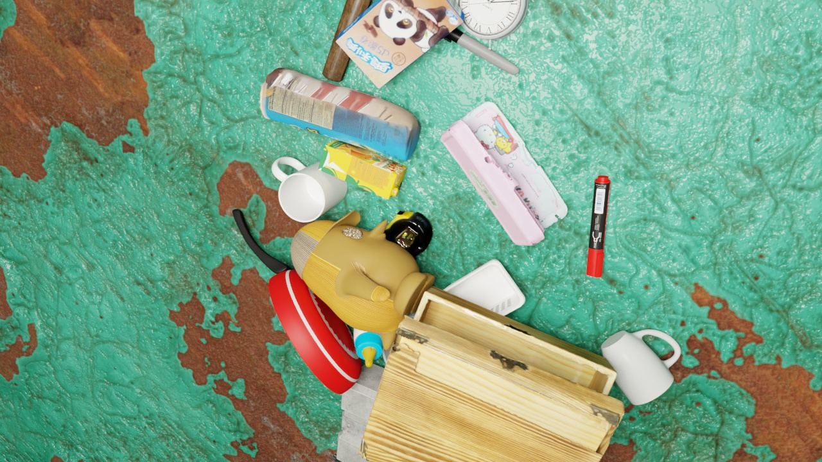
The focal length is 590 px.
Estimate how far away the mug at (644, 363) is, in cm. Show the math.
Opposite edges: (602, 354), (680, 354)
True size across the line of sight ≈ 11.4 cm
Size in the image = 680 - 602 = 78 px
Distance = focal length × true size / size in the image = 590 × 11.4 / 78 = 86.2 cm
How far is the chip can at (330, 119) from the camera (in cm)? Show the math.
Opposite edges: (261, 88), (418, 137)
True size across the line of sight ≈ 23.9 cm
Size in the image = √((418 - 261)² + (137 - 88)²) = 164 px
Distance = focal length × true size / size in the image = 590 × 23.9 / 164 = 86.0 cm
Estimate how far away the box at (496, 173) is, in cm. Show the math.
Opposite edges: (458, 120), (542, 239)
True size across the line of sight ≈ 20.5 cm
Size in the image = √((542 - 458)² + (239 - 120)²) = 146 px
Distance = focal length × true size / size in the image = 590 × 20.5 / 146 = 82.8 cm
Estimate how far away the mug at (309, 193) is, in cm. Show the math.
Opposite edges: (278, 189), (347, 189)
True size across the line of sight ≈ 10.4 cm
Size in the image = 347 - 278 = 69 px
Distance = focal length × true size / size in the image = 590 × 10.4 / 69 = 88.9 cm
